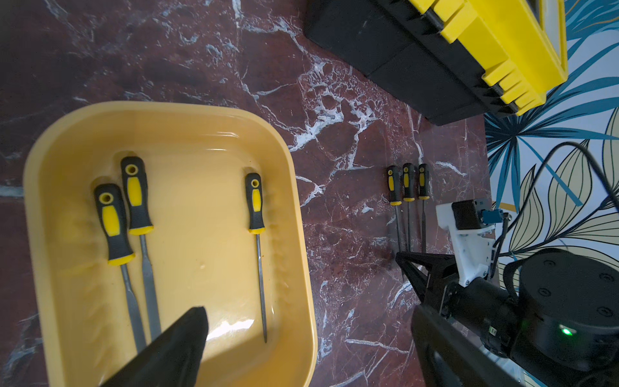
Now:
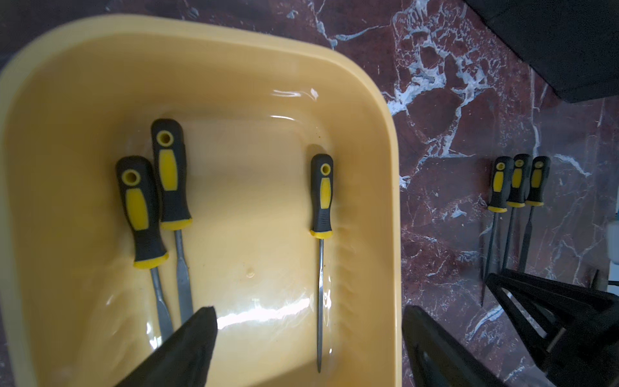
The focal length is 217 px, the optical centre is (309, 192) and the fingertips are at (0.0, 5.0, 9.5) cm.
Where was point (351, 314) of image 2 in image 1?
[287, 290]
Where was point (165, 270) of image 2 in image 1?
[132, 266]
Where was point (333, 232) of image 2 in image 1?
[266, 228]
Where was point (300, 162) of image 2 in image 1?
[238, 179]
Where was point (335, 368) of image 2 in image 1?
[278, 338]
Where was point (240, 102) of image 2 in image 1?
[186, 140]
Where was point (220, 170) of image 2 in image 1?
[174, 189]
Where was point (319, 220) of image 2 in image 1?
[253, 220]
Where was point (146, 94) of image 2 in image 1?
[117, 140]
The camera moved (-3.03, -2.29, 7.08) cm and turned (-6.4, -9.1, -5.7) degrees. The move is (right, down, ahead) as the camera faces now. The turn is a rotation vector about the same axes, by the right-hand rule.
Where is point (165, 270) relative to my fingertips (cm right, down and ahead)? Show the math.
Same point in image 1: (132, 266)
Lens distortion: small
Without the rotation = (132, 266) rotated by (6.4, 9.1, 5.7) degrees = (182, 220)
Disparity in y = 220 - 270 = -50 px
Pixels from centre = 220 - 192 = 28 px
Depth = (focal length × move down - pixels from centre × move ahead) / disparity = (217 × (-2.29) - 28 × 7.08) / (-50) = (-496.93 - 198.24) / (-50) = -695.17 / (-50) = 13.9 cm
Right of the camera ≈ -9.2 cm
Down from the camera ≈ 4.7 cm
Offset = (right, down, depth) - fingertips = (-9.2, 4.7, 13.9) - (0.0, 5.0, 9.5) = (-9.2, -0.3, 4.4) cm
Between the fingers? no
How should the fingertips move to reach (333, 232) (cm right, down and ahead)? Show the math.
Same point in image 1: (266, 228)
Lens distortion: small
Without the rotation = (266, 228) rotated by (6.4, 9.1, 5.7) degrees = (299, 200)
Disparity in x = 299 - 333 = -34 px
Pixels from centre = 299 - 309 = -10 px
Depth = (focal length × move right - pixels from centre × move ahead) / disparity = (217 × (-3.03) - (-10) × 7.08) / (-34) = (-657.51 - (-70.8)) / (-34) = -586.71 / (-34) = 17.3 cm
Right of the camera ≈ 1.9 cm
Down from the camera ≈ 3.0 cm
Offset = (right, down, depth) - fingertips = (1.9, 3.0, 17.3) - (0.0, 5.0, 9.5) = (1.9, -2.0, 7.8) cm
Between the fingers? no
